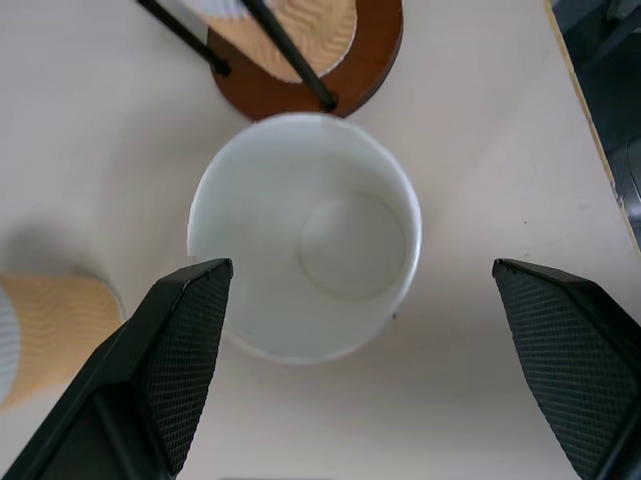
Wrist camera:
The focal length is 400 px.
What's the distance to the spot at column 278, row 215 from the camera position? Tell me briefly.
Maybe 177mm.
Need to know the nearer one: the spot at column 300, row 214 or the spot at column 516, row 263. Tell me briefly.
Closer: the spot at column 516, row 263
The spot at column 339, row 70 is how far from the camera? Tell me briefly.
199mm.
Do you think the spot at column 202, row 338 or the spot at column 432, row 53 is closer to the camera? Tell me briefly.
That would be the spot at column 202, row 338.
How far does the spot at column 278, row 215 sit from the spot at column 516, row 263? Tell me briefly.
Around 107mm.
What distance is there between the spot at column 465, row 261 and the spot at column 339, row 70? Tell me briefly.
115mm
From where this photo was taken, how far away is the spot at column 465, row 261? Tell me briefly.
It's roughly 192mm from the lens.
